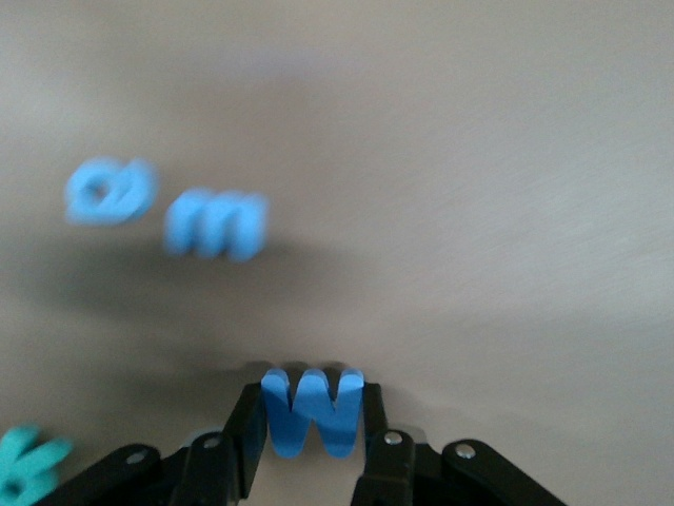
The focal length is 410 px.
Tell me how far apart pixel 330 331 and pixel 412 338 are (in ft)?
0.111

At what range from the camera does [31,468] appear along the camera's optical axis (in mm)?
170

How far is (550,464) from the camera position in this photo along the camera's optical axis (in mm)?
164

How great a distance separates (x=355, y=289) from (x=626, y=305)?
0.354ft

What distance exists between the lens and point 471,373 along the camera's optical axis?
0.165 meters

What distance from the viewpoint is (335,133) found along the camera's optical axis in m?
0.168

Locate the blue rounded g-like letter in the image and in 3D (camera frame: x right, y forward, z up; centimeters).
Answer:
[111, 192], at (-9.5, 16.9, 2.6)

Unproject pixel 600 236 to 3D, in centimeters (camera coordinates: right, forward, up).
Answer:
(10.4, 16.1, 0.7)

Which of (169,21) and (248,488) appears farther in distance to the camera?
(169,21)

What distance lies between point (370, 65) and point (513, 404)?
15.0 cm

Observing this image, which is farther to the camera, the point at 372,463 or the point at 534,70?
the point at 534,70

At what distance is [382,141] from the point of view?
0.548 ft

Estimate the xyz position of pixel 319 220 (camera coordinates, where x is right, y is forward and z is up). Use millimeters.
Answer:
(-8, 169, 14)

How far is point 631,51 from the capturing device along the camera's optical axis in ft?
0.524

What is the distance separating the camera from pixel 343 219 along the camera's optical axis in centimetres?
16.8

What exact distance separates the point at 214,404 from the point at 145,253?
0.071m

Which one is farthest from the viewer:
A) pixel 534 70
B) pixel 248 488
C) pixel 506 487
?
pixel 534 70

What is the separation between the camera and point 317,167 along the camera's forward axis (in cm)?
16.9
